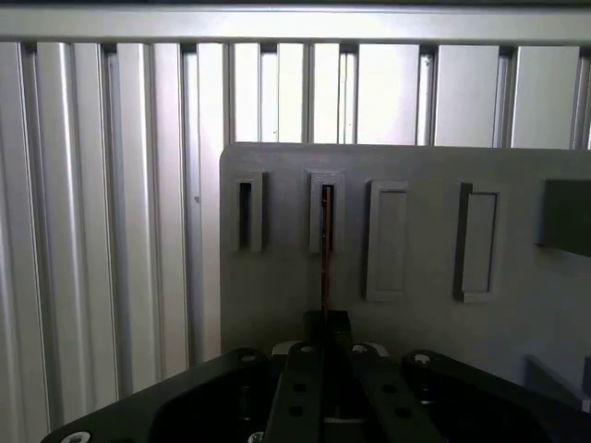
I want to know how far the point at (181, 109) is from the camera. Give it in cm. 18.4 centimeters
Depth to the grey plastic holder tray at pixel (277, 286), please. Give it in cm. 18.4 centimeters
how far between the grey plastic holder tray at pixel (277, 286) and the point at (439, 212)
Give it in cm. 8.8 centimeters
